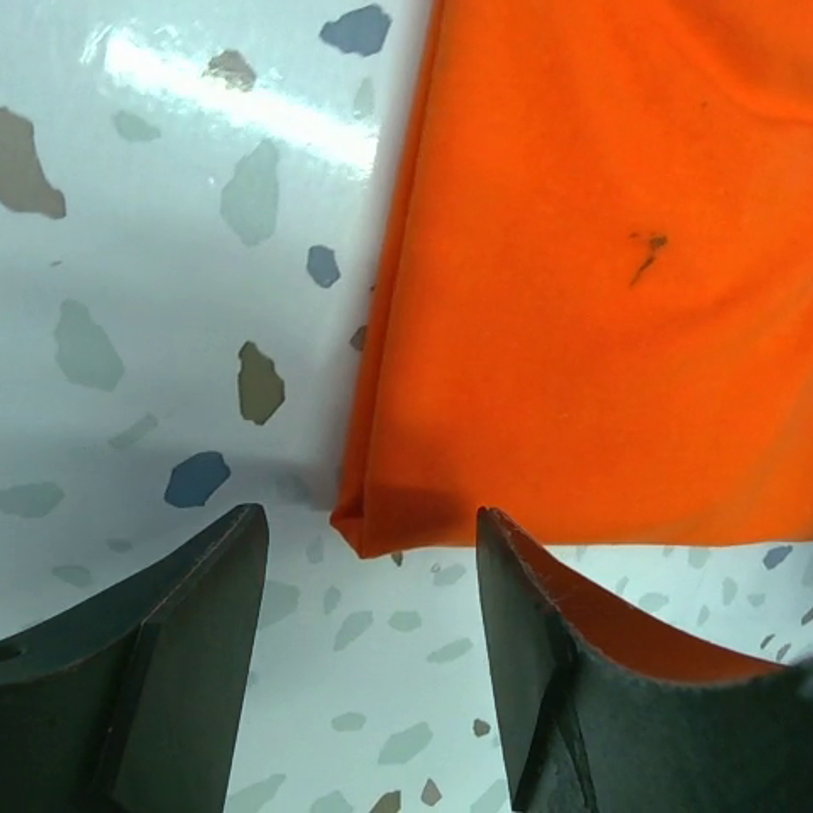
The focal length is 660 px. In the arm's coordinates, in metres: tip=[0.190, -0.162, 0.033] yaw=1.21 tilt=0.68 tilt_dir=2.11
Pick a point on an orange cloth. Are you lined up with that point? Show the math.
Orange cloth: at (659, 254)
Spot straight below the gripper: (330, 481)
Offset right in the picture ≈ 0.092 m
Offset up in the picture ≈ 0.055 m
Picture right, in the arm's axes = (cos(yaw), sin(yaw)) = (cos(1.21), sin(1.21)) = (0.353, 0.936)
Picture up, in the arm's axes = (-sin(yaw), cos(yaw)) = (-0.936, 0.353)
Move = offset right × picture right + offset up × picture up = 0.092 × (0.353, 0.936) + 0.055 × (-0.936, 0.353) = (-0.019, 0.106) m
Goal = tip + move = (0.190, -0.162) + (-0.019, 0.106) = (0.171, -0.056) m
Distance to move = √((-0.019)² + 0.106²) = 0.108 m
Lined up (within 0.02 m)? 0.108 ≥ 0.02, so no
